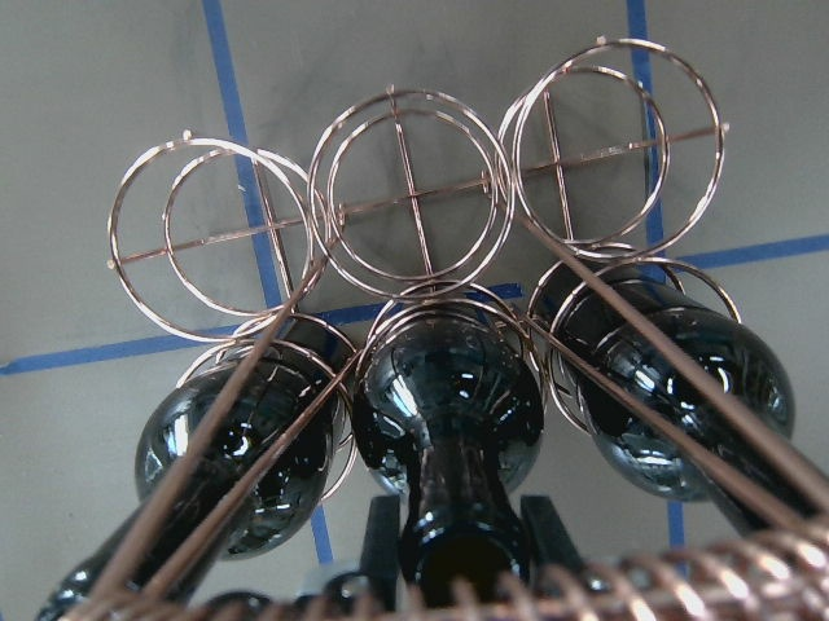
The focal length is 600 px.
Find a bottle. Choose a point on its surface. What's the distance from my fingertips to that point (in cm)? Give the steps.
Where the fingertips would meet: at (462, 531), depth ≈ 16.0 cm
Bottle: at (447, 419), depth ≈ 17.8 cm
Ahead = object depth - fingertip depth = 17.8 - 16.0 = 1.8 cm
Right of the fingertips ≈ -0.3 cm
Down from the fingertips ≈ -2.6 cm
Straight-line distance = √(ahead² + right² + down²) = √(1.8² + (-0.3)² + (-2.6)²) = 3.2 cm
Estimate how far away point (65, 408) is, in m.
0.39
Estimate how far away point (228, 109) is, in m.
0.35
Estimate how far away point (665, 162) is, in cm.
33.4
